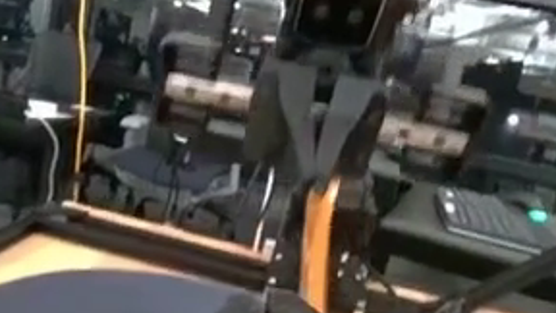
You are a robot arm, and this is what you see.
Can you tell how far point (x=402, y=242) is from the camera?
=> 98.0 centimeters
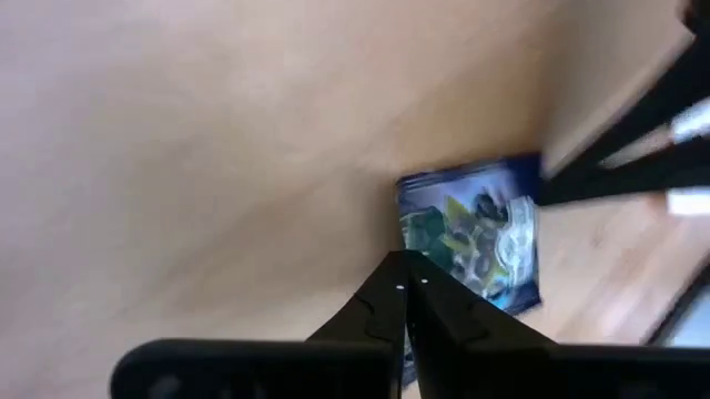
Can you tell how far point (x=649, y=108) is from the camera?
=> 11.3 centimeters
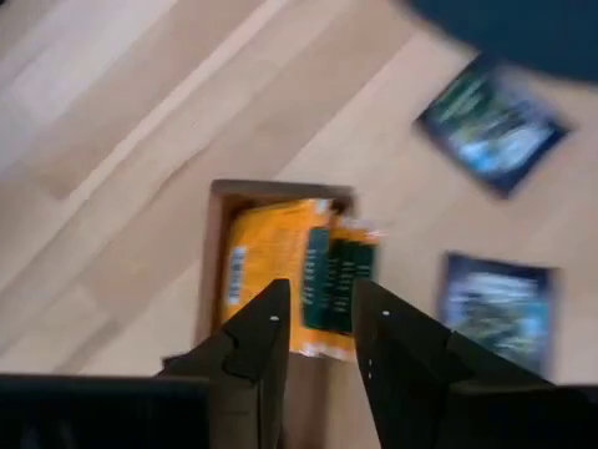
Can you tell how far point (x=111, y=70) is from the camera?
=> 27.3 centimeters
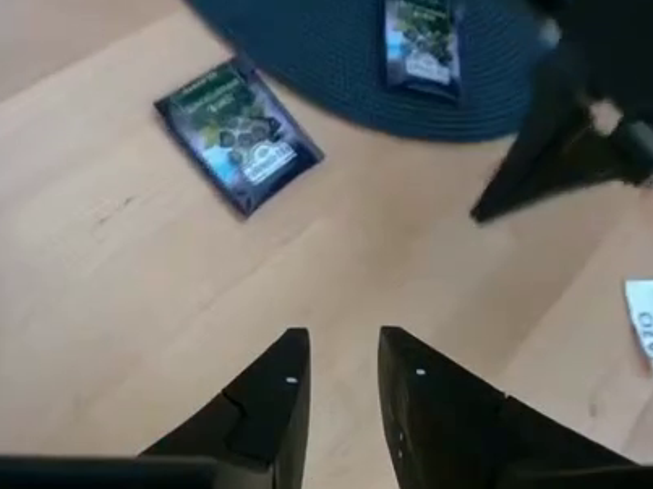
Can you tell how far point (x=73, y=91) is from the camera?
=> 25.3 centimeters
